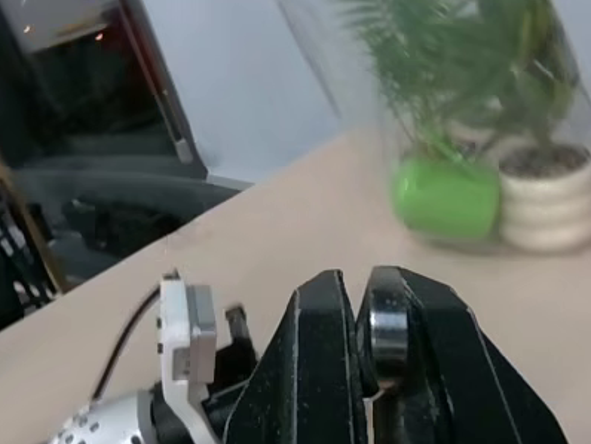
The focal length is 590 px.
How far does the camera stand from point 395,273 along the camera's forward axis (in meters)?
0.088

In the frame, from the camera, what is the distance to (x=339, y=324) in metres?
0.074

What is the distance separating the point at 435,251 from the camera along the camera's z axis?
0.574 metres

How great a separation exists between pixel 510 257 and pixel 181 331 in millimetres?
345

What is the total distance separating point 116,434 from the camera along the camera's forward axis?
307 mm

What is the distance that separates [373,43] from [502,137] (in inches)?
5.00

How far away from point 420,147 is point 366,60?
8.8cm

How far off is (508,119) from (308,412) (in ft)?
1.445

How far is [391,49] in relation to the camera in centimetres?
45.6

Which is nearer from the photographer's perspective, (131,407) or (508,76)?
(131,407)

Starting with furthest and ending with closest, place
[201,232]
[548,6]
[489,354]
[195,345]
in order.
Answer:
[201,232], [548,6], [195,345], [489,354]

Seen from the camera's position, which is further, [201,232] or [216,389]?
[201,232]

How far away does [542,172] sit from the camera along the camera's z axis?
0.487m

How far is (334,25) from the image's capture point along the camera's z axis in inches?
18.03

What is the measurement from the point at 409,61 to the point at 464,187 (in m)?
0.117

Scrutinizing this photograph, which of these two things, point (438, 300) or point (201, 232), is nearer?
point (438, 300)

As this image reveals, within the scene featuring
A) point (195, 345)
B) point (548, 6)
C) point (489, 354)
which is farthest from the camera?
point (548, 6)

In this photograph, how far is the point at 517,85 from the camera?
17.19 inches

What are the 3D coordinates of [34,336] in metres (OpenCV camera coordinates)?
(-0.306, 0.135, 0.684)

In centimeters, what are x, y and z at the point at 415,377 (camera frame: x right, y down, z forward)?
(1.5, 1.9, 7.1)

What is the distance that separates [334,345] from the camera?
0.070 meters

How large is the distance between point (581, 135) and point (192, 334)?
0.360 metres

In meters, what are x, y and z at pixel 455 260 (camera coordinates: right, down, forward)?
(0.151, 0.037, 0.552)
